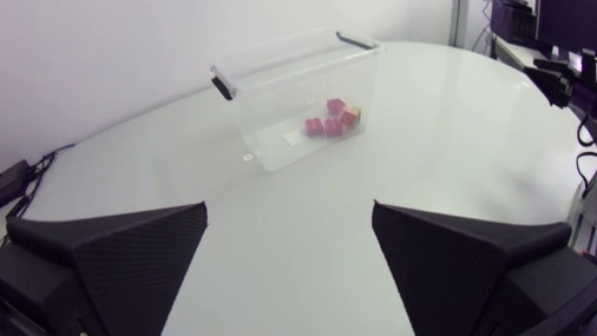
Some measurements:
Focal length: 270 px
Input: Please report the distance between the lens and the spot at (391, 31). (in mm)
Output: about 981 mm
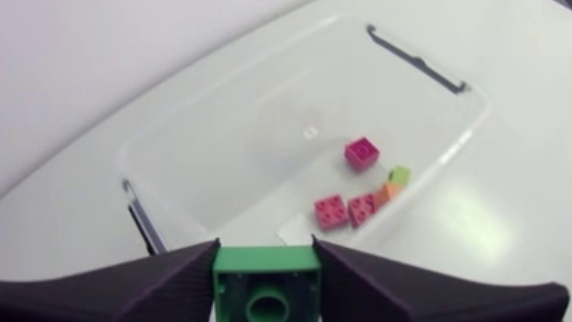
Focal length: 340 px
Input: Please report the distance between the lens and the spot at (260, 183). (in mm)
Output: about 412 mm
